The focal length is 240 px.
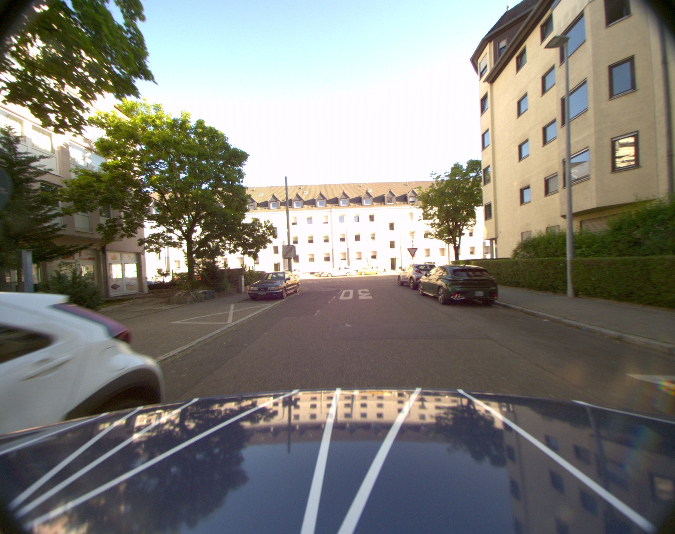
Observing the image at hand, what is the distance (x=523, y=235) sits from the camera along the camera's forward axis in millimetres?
14715

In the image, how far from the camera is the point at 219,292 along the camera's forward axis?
13.0 meters

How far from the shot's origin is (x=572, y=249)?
311 inches

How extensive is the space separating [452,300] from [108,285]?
20.2m

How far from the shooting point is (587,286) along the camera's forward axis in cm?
745

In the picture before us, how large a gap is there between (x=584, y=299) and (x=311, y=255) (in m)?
34.0

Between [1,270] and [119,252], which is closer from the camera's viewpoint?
[1,270]

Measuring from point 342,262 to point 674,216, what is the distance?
1330 inches

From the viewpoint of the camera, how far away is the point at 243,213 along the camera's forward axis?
15.0 meters

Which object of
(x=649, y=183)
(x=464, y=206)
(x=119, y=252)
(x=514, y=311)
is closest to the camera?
(x=514, y=311)

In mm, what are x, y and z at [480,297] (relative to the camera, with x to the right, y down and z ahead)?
(4612, 896, 7692)

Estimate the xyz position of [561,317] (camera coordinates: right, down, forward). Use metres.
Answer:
(6.09, 1.29, 6.48)

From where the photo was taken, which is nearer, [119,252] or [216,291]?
[216,291]

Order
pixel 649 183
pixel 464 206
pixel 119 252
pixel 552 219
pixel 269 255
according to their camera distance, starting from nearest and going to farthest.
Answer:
pixel 649 183 < pixel 552 219 < pixel 119 252 < pixel 464 206 < pixel 269 255

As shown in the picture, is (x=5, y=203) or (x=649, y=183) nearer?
(x=649, y=183)

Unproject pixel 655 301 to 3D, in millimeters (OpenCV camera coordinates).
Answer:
(7810, 786, 5854)

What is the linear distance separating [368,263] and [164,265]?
33.1 metres

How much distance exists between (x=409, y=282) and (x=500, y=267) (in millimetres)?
4600

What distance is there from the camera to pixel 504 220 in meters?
16.5

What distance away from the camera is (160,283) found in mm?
17895

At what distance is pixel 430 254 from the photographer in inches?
1568

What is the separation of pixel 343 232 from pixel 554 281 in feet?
104

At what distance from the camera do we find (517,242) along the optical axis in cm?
1532
